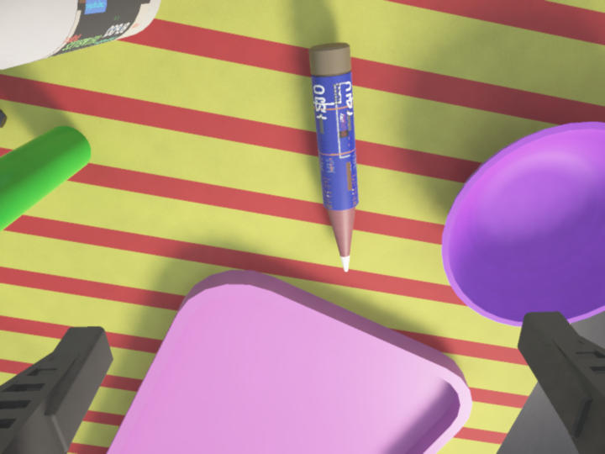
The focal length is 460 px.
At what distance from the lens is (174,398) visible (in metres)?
0.305

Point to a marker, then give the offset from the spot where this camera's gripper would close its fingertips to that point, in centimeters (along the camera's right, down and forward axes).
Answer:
(336, 138), offset (1.2, -6.9, 8.3)

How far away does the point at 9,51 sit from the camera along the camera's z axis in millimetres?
115

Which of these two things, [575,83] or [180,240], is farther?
[180,240]

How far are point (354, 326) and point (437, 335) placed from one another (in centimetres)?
5.7

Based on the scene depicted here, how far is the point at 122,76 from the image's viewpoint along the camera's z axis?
0.212m

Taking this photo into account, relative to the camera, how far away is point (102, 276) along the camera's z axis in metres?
0.264

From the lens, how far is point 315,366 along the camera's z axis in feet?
0.948

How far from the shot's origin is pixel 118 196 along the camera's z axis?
24.1 cm

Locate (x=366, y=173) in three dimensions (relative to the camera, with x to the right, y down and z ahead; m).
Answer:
(0.032, -0.027, 0.232)

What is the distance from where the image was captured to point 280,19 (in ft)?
0.656

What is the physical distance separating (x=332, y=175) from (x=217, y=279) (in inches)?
3.58

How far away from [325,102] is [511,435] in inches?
55.31

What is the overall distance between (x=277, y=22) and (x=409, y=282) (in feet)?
0.504

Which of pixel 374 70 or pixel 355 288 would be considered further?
pixel 355 288

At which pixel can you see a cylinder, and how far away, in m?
[39, 170], 0.188 m

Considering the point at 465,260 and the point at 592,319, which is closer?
the point at 465,260

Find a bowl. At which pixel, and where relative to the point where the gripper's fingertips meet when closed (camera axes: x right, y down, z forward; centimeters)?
(532, 228), offset (11.7, -2.9, 11.7)

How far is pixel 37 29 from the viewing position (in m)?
0.115

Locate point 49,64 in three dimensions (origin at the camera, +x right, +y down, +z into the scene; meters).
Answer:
(-0.116, -0.075, 0.211)
